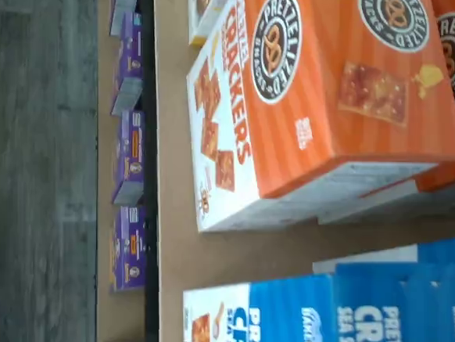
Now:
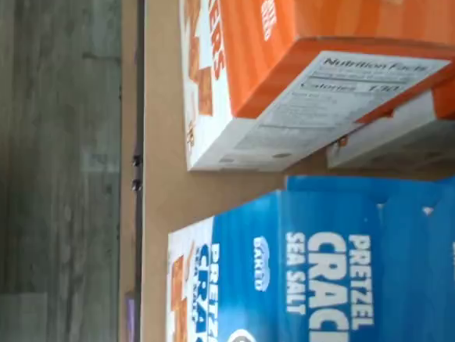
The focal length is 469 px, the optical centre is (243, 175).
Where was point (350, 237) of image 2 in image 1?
[384, 309]
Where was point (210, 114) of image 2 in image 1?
[231, 190]
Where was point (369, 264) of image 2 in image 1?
[398, 328]
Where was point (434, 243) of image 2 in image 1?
[441, 309]
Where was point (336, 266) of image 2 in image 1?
[376, 331]
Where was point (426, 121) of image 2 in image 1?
[409, 193]
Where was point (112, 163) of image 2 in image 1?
[87, 211]
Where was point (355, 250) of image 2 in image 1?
[388, 318]
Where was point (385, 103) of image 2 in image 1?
[382, 186]
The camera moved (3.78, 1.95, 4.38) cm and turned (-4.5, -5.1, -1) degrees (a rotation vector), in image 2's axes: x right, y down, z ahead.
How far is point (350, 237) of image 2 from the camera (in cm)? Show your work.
Match in image 1: (384, 309)
Lens distortion: small
With the camera's turn undone = (384, 309) rotated by (4.5, 5.1, 1) degrees = (426, 276)
Disparity in x = 426 - 350 = 76 px
Pixels from centre = 426 - 243 = 183 px
Depth = (focal length · move right - pixels from centre · move ahead) / disparity = (469 · 3.78 - 183 · 4.38) / 76 = (1772.82 - 801.54) / 76 = 971.28 / 76 = 12.8 cm
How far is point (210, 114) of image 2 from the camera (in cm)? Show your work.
Match in image 1: (231, 190)
Lens distortion: small
With the camera's turn undone = (231, 190) rotated by (4.5, 5.1, 1) degrees = (273, 153)
Disparity in x = 273 - 210 = 63 px
Pixels from centre = 273 - 243 = 30 px
Depth = (focal length · move right - pixels from centre · move ahead) / disparity = (469 · 3.78 - 30 · 4.38) / 63 = (1772.82 - 131.4) / 63 = 1641.42 / 63 = 26.1 cm
